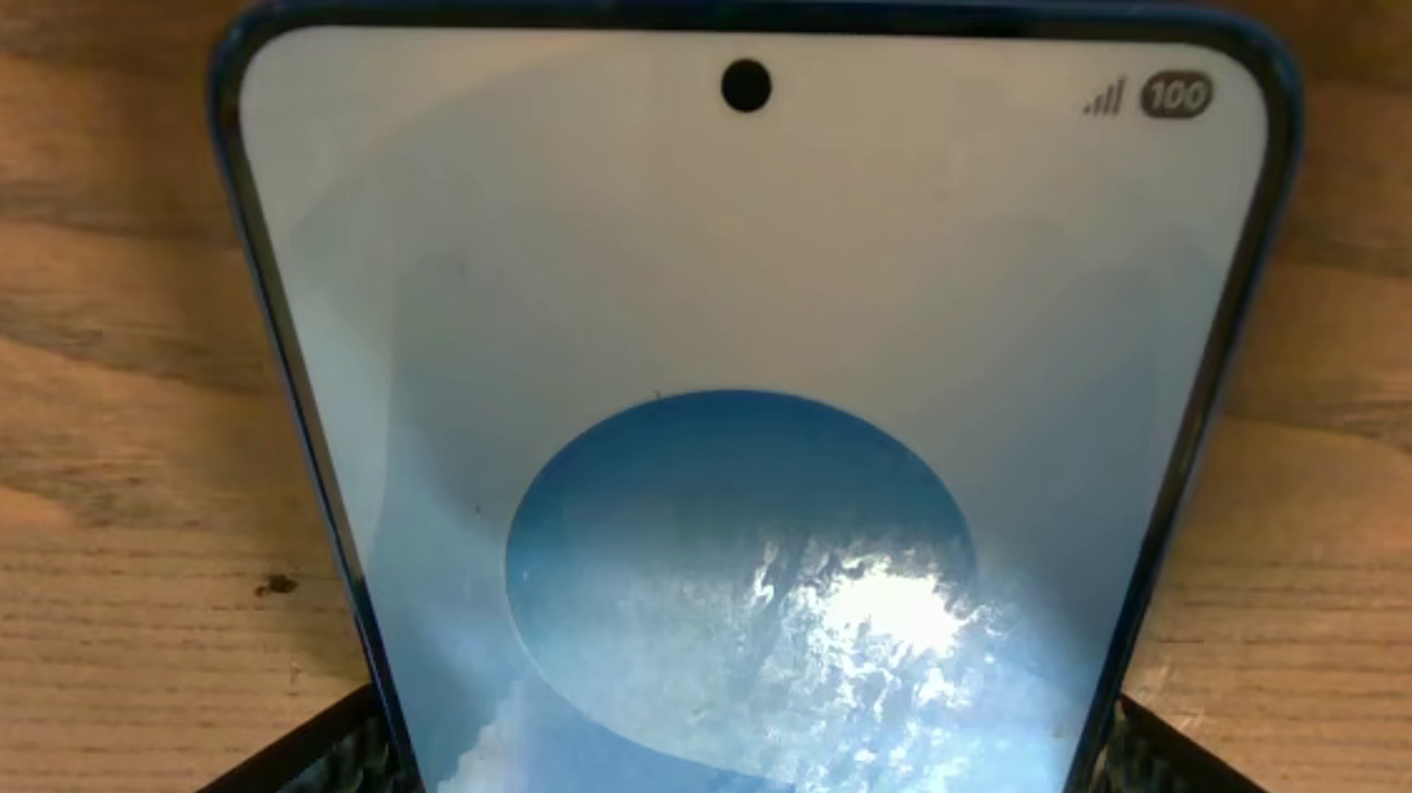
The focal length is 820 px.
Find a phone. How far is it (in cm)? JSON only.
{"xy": [757, 286], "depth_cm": 6.1}
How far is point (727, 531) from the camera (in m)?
0.071
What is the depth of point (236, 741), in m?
0.099
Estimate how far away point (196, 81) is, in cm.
6.2
